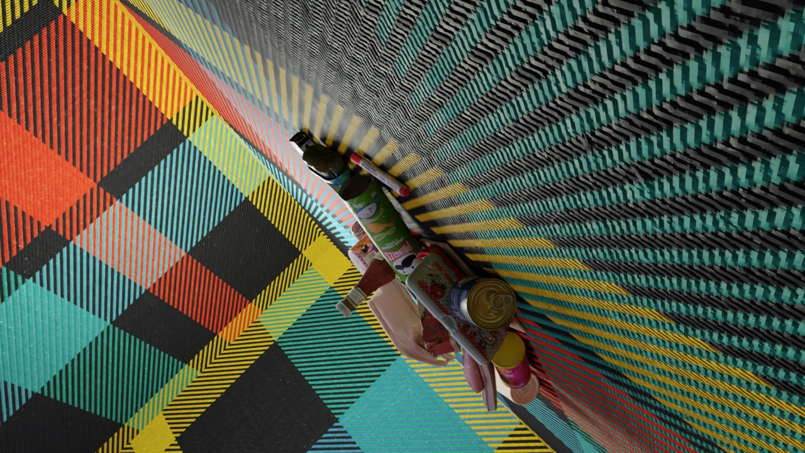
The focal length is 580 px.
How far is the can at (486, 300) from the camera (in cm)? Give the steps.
Edge pixels: (449, 302), (516, 302)
Real size across the line of sight ≈ 10.3 cm
Apparent size = 516 - 449 = 67 px
Distance from the camera = focal length × real size / apparent size = 580 × 10.3 / 67 = 89.2 cm
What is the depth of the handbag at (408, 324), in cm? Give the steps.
Edge pixels: (385, 285), (442, 365)
Real size across the line of sight ≈ 22.6 cm
Apparent size = √((442 - 385)² + (365 - 285)²) = 98 px
Distance from the camera = focal length × real size / apparent size = 580 × 22.6 / 98 = 133.8 cm
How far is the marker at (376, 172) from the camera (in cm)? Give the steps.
Edge pixels: (351, 154), (409, 194)
Real size across the line of sight ≈ 11.1 cm
Apparent size = √((409 - 351)² + (194 - 154)²) = 70 px
Distance from the camera = focal length × real size / apparent size = 580 × 11.1 / 70 = 92.0 cm
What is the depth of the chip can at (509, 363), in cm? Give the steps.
Edge pixels: (503, 340), (527, 383)
Real size across the line of sight ≈ 10.0 cm
Apparent size = √((527 - 503)² + (383 - 340)²) = 49 px
Distance from the camera = focal length × real size / apparent size = 580 × 10.0 / 49 = 118.4 cm
